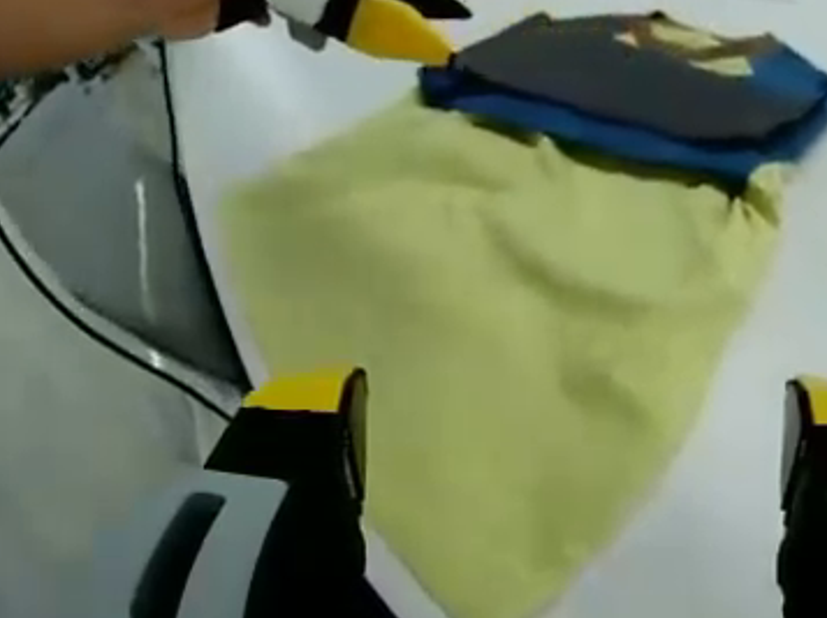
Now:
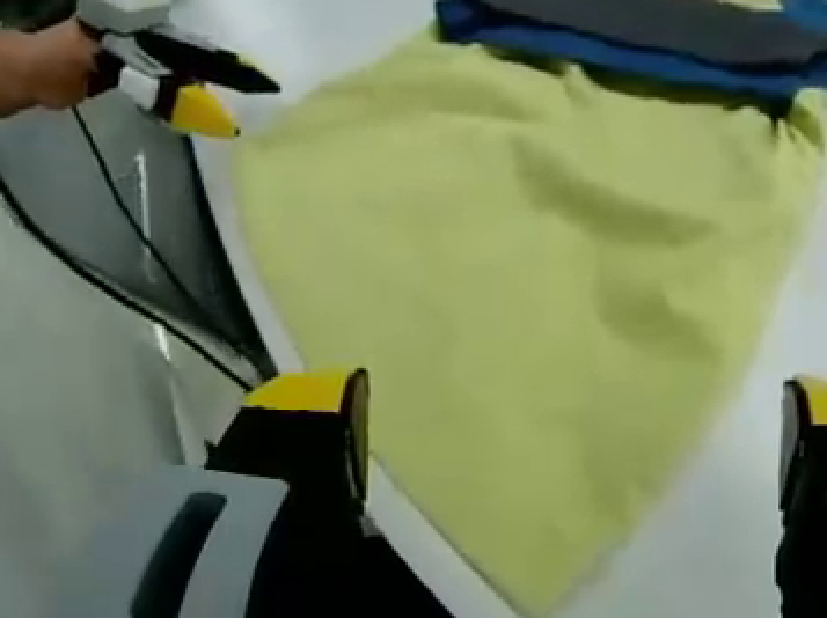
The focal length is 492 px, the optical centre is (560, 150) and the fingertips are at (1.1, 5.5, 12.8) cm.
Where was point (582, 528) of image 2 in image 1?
[534, 570]
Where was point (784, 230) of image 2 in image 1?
[731, 308]
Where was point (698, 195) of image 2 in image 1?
[650, 275]
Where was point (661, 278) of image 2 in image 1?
[609, 356]
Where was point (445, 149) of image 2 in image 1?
[419, 220]
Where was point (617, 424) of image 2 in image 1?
[565, 484]
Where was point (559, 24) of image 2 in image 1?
[535, 93]
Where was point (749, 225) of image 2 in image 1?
[697, 305]
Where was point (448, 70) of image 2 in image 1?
[427, 138]
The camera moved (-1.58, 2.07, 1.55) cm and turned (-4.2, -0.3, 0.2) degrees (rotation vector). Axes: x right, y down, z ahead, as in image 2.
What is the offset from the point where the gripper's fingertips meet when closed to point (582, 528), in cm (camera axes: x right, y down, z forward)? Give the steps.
Same point in image 1: (534, 570)
Lens distortion: too large to triangulate
Depth by eye ~ 11.3 cm
Right of the camera ~ 0.6 cm
Down from the camera ~ 11.2 cm
Offset = (right, down, depth) - fingertips = (0.6, 11.2, 11.3) - (1.1, 5.5, 12.8) = (-0.5, 5.7, -1.5) cm
Would the fingertips close on that exact spot? no
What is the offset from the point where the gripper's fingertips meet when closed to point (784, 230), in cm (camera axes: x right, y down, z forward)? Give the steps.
Same point in image 1: (731, 308)
Lens distortion: too large to triangulate
Depth by eye ~ 17.8 cm
Right of the camera ~ 8.8 cm
Down from the camera ~ 3.2 cm
Offset = (right, down, depth) - fingertips = (8.8, 3.2, 17.8) - (1.1, 5.5, 12.8) = (7.7, -2.3, 5.0) cm
Would the fingertips close on that exact spot? no
